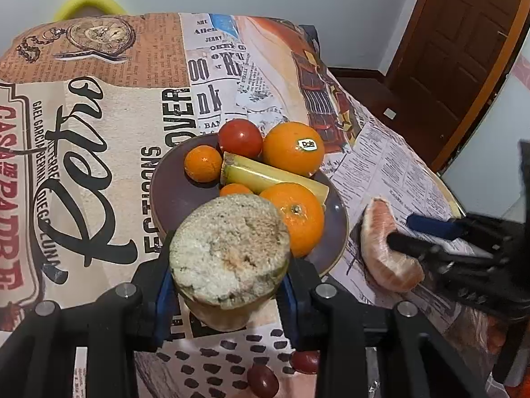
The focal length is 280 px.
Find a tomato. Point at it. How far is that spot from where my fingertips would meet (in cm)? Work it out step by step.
Where the fingertips would meet: pixel (227, 239), depth ≈ 13.1 cm
Tomato: pixel (239, 138), depth ≈ 28.1 cm
Forward = object depth - fingertip depth = 28.1 - 13.1 = 15.0 cm
Right of the fingertips ≈ 1.2 cm
Down from the fingertips ≈ -6.4 cm
Straight-line distance = √(forward² + right² + down²) = √(15.0² + 1.2² + (-6.4)²) = 16.4 cm
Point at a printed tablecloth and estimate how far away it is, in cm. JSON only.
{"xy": [69, 156], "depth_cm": 26.1}
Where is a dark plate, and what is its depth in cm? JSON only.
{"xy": [177, 201], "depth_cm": 24.6}
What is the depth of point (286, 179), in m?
0.26
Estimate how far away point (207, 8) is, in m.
1.19
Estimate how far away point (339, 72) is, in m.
1.85
